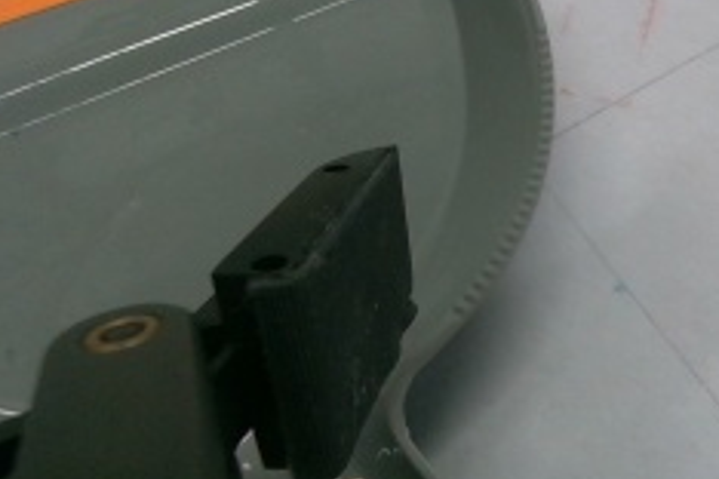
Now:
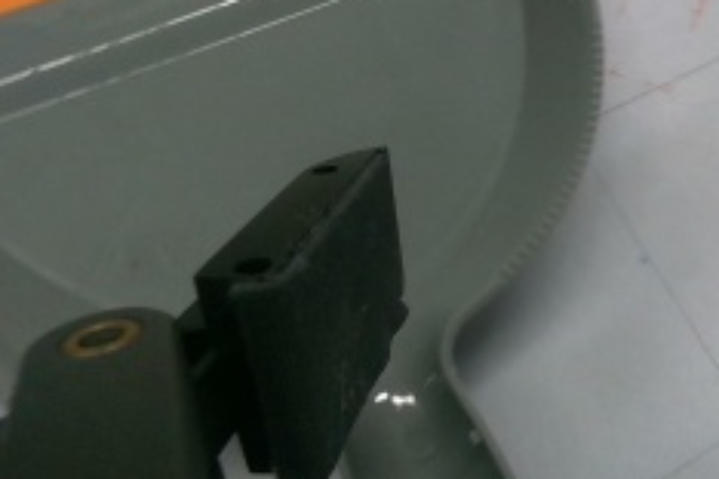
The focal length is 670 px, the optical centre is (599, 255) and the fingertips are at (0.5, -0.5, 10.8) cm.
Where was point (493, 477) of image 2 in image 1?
out of view
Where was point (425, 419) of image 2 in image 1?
out of view
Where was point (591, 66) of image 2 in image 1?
[539, 83]
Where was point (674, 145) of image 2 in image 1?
[638, 162]
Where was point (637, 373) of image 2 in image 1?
[626, 417]
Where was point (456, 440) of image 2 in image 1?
out of view
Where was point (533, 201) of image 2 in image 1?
[487, 233]
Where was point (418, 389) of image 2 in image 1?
[368, 466]
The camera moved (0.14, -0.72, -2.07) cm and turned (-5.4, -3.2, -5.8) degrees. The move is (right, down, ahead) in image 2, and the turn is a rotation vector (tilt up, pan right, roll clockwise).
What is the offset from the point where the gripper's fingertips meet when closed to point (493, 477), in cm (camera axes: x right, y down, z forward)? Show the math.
Match in image 1: out of view, so can't triangulate
Depth by eye ≈ 14.7 cm
Right of the camera = (x − centre x) × depth / focal length = (493 − 599) × 14.7 / 670 = -2.3 cm
Down from the camera = (y − centre y) × depth / focal length = (477 − 255) × 14.7 / 670 = 4.9 cm
From the fingertips = (right, down, depth) − fingertips = (-2.3, 4.9, 14.7) − (0.5, -0.5, 10.8) = (-2.8, 5.4, 3.9) cm
Between the fingers? no
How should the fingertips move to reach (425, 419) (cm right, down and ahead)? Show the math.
Match in image 1: out of view, so can't triangulate
Depth by eye ≈ 14.9 cm
Right of the camera = (x − centre x) × depth / focal length = (425 − 599) × 14.9 / 670 = -3.9 cm
Down from the camera = (y − centre y) × depth / focal length = (419 − 255) × 14.9 / 670 = 3.6 cm
From the fingertips = (right, down, depth) − fingertips = (-3.9, 3.6, 14.9) − (0.5, -0.5, 10.8) = (-4.4, 4.1, 4.1) cm
Between the fingers? no
